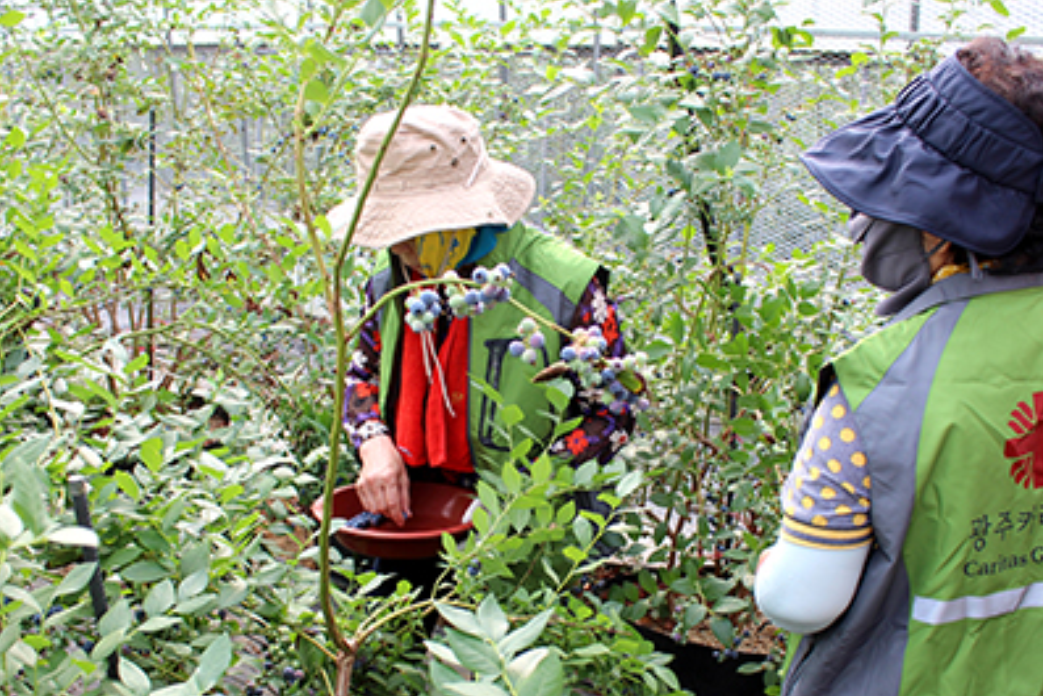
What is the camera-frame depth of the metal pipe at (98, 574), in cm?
92.8
